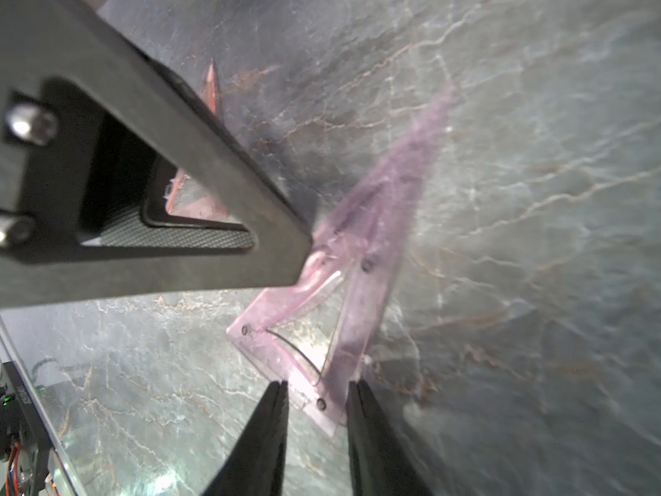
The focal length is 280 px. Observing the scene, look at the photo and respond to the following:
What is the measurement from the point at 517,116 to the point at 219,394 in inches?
6.27

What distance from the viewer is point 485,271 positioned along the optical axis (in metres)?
0.082

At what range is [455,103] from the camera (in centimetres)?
8.7

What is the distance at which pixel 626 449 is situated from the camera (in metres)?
0.068

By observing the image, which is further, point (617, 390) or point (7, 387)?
point (7, 387)

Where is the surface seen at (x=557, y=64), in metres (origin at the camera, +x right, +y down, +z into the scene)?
(0.058, -0.044, 0.075)

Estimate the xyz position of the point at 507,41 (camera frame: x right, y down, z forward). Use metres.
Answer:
(0.050, -0.054, 0.080)

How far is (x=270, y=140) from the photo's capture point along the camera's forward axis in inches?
4.91

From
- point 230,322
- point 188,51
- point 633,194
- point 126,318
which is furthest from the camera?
point 126,318

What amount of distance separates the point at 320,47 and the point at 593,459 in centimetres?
14.6

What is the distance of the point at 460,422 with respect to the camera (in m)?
0.084

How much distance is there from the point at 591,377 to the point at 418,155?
0.228ft

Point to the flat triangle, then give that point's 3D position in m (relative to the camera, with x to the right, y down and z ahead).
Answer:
(363,275), at (0.011, 0.009, 0.100)

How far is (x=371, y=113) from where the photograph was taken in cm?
10.0

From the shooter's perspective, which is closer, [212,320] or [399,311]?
[399,311]

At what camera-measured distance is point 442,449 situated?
0.284ft

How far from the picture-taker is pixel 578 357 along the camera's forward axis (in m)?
0.072

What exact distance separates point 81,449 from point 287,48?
0.325 meters
